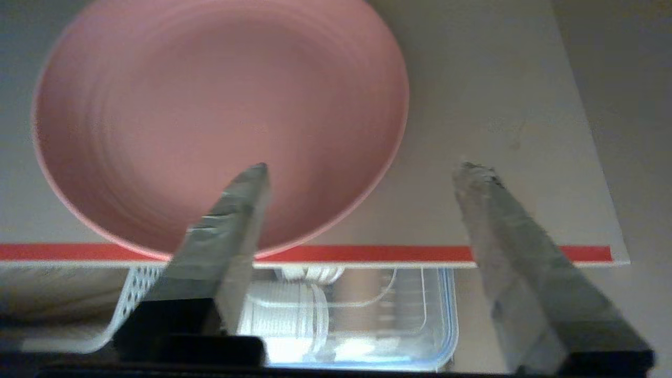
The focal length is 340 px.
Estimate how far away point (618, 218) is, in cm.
19.0
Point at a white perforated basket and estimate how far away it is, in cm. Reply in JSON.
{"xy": [126, 293], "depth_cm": 39.1}
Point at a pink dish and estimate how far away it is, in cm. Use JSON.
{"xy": [210, 115], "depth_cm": 21.5}
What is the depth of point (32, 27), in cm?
23.3
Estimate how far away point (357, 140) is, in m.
0.204
